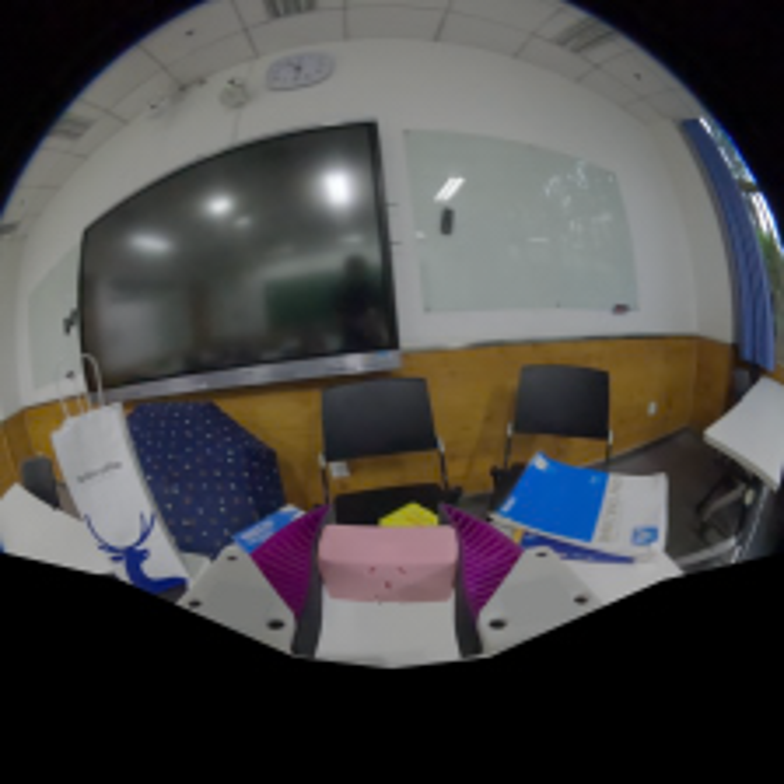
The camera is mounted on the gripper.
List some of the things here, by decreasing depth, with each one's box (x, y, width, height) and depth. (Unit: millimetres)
glass whiteboard: [406, 130, 231, 182]; 1263 mm
black chair: [318, 378, 144, 147]; 1172 mm
black chair: [490, 364, 122, 147]; 1153 mm
large black display screen: [80, 122, 319, 266]; 1087 mm
yellow object: [382, 504, 56, 24]; 449 mm
blue and white book: [494, 452, 174, 108]; 400 mm
blue and white book: [231, 504, 73, 49]; 352 mm

